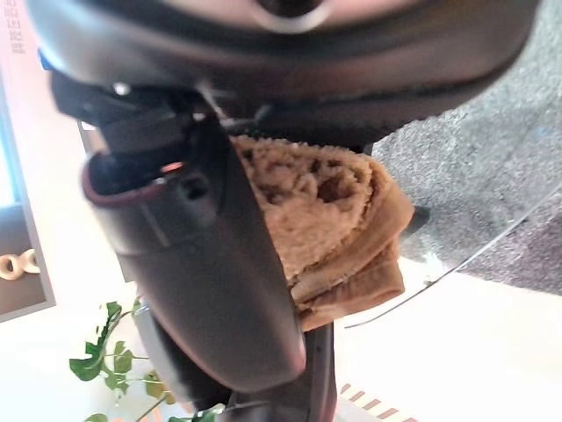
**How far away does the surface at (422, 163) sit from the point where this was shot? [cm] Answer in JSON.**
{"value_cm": 57.0}

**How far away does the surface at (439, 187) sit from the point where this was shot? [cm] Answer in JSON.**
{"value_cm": 55.3}

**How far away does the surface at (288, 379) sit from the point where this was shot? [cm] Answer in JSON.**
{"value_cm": 9.4}

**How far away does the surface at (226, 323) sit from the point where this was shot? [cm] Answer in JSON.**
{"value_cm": 7.4}

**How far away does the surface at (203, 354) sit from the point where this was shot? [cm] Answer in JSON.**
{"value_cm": 7.9}

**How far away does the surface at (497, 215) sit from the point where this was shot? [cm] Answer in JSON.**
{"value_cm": 48.4}

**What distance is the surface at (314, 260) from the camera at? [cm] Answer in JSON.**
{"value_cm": 10.0}

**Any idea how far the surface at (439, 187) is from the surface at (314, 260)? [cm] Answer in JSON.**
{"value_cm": 56.2}

